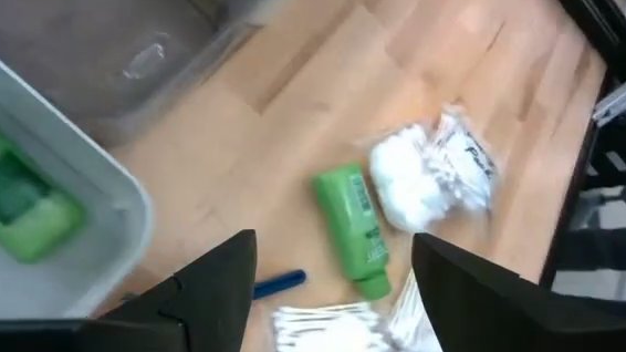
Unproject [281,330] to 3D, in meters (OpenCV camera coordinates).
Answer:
(-0.021, 0.102, 0.232)

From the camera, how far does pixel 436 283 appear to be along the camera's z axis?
0.091 metres

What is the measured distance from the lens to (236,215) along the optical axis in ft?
0.788

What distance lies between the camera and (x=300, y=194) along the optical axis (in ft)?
0.870

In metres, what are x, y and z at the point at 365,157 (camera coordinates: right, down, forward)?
(0.043, -0.015, 0.298)

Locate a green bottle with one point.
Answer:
(354,234)

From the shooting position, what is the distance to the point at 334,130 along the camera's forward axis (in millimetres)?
290

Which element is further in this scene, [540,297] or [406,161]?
[406,161]

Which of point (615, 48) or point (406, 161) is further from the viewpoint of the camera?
point (615, 48)

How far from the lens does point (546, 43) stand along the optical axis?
0.464 metres

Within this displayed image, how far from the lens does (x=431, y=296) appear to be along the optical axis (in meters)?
0.094

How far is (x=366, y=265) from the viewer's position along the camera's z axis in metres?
0.251

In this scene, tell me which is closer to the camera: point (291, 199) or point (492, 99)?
point (291, 199)

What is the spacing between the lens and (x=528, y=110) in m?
0.417

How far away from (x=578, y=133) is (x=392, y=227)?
329 mm

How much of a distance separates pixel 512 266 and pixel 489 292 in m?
0.335

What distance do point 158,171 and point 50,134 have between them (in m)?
0.069

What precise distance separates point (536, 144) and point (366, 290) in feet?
0.952
